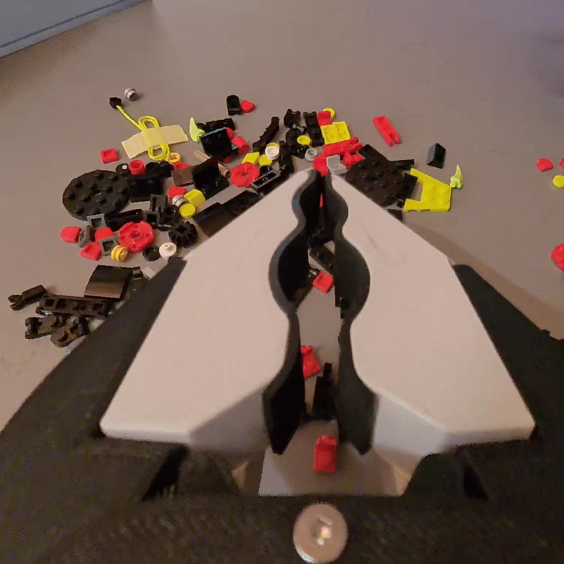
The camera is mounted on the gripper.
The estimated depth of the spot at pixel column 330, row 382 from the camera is 192 mm.
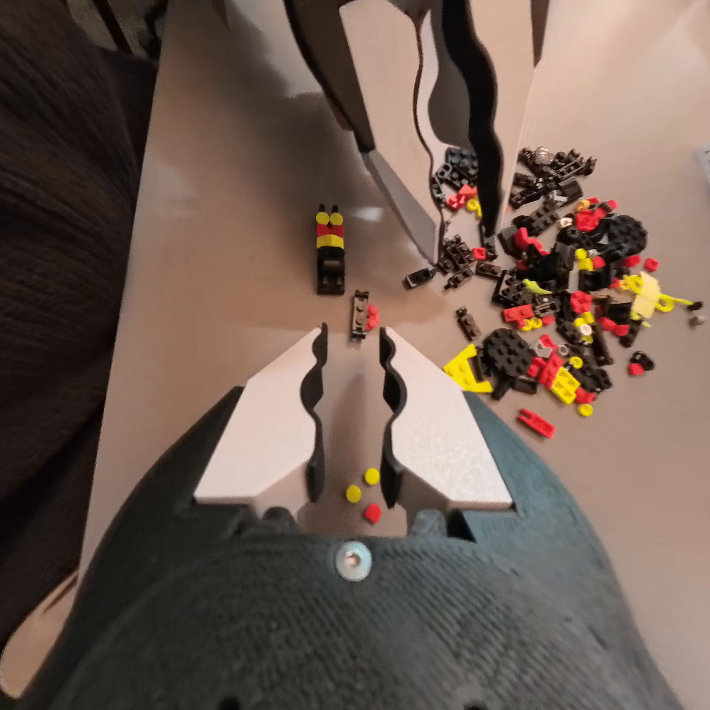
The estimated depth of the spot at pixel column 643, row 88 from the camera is 261 mm.
